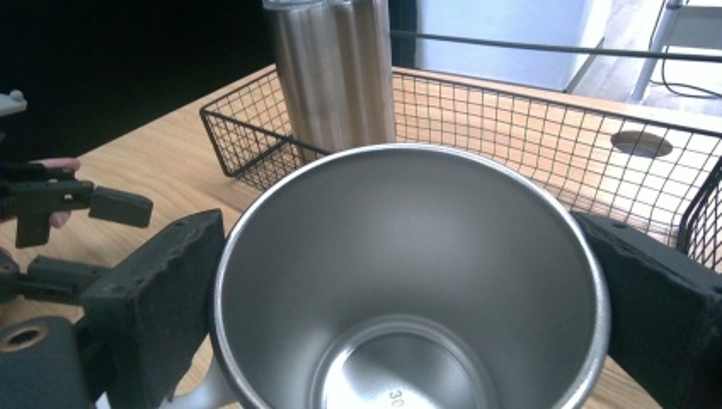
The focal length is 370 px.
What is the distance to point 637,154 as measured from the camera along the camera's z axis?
13.71 inches

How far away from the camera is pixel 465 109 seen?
44.8cm

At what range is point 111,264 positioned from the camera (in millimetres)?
308

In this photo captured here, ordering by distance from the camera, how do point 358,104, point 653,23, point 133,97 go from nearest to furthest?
point 358,104 < point 133,97 < point 653,23

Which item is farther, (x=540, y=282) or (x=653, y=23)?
(x=653, y=23)

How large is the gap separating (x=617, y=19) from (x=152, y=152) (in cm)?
313.2

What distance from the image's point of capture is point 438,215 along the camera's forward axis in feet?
0.34

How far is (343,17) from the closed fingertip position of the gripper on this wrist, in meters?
0.17

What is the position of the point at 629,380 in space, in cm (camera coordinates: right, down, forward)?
(14.3, 9.4, 19.5)

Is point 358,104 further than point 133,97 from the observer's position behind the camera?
No

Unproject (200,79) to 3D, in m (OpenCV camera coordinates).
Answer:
(-0.529, -0.412, 1.217)

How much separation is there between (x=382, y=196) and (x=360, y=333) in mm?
44

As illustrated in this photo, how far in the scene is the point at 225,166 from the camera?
1.210 feet

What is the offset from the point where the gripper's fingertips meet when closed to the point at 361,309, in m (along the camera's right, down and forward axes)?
(-0.008, 0.026, 0.004)

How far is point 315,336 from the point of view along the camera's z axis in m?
0.11

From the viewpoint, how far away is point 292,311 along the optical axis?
3.90 inches

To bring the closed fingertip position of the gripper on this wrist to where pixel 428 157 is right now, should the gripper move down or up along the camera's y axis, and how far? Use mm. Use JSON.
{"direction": "up", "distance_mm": 19}

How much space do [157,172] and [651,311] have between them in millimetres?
451

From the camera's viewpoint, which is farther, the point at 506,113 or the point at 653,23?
the point at 653,23

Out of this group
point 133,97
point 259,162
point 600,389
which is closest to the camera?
point 600,389

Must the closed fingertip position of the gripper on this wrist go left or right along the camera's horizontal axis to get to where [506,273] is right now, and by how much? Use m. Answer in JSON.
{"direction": "right", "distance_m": 0.029}

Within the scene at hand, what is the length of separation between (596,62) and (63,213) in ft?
8.09

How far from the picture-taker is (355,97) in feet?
0.91

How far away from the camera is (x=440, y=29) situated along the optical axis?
1.89 m

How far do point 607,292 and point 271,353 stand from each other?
0.08m

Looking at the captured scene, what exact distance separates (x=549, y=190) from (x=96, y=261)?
396 millimetres

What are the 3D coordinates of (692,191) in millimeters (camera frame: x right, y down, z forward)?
(269, -10, 298)
